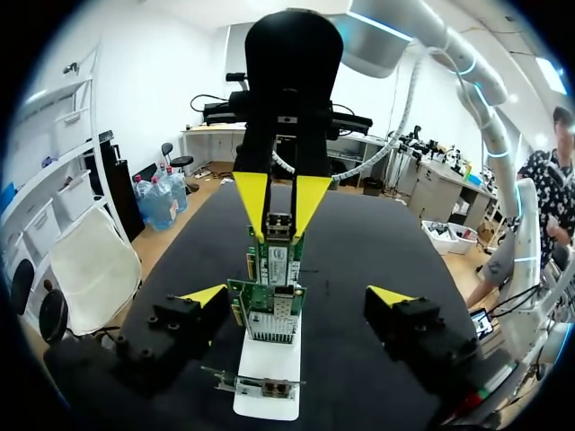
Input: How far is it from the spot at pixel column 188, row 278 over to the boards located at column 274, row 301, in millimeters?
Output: 243
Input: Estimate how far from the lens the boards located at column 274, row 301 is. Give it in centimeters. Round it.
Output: 14
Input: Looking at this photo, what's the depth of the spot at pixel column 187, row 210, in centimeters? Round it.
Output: 181
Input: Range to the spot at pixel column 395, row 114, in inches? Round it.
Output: 91
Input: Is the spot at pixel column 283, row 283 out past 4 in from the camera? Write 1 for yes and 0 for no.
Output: 1
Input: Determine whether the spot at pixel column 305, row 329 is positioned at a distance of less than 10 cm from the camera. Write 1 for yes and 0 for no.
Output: 0
